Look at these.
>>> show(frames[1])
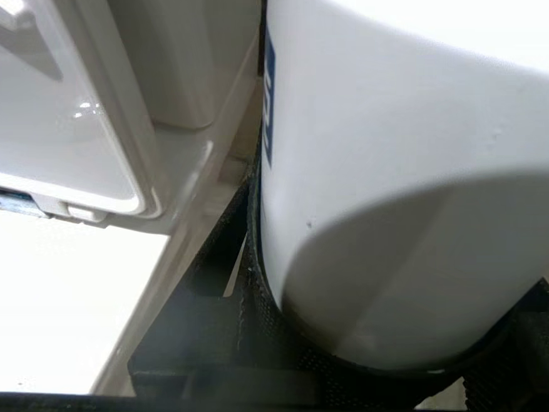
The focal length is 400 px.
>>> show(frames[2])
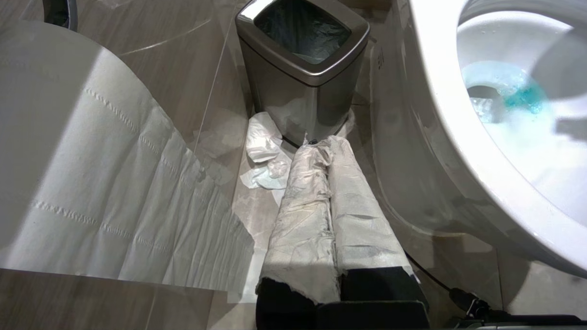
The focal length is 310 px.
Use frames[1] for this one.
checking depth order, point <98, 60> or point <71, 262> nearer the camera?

Point <98, 60>

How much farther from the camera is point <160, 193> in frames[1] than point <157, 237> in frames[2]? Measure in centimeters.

6.0 cm

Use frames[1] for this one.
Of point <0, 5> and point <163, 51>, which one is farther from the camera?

Point <163, 51>

